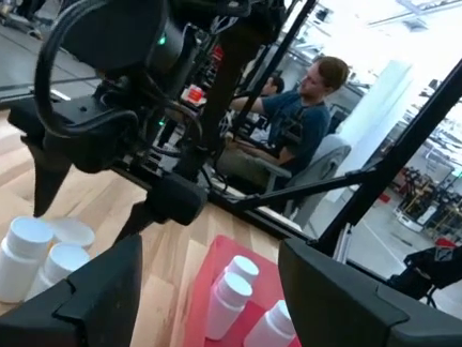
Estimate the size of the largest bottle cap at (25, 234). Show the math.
True span ~ 3.2 cm
Endpoints: (9, 230), (49, 242)
Apparent span = sqrt((49 - 9)**2 + (242 - 230)**2) = 42 px
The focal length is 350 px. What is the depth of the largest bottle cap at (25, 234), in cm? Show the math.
Depth = focal length * true span / apparent span = 350 * 3.2 / 42 = 26.7 cm
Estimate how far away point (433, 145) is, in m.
4.328
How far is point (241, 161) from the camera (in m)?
1.884
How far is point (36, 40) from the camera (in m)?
4.758
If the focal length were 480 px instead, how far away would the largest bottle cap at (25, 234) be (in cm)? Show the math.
Depth = focal length * true span / apparent span = 480 * 3.2 / 42 = 36.6 cm
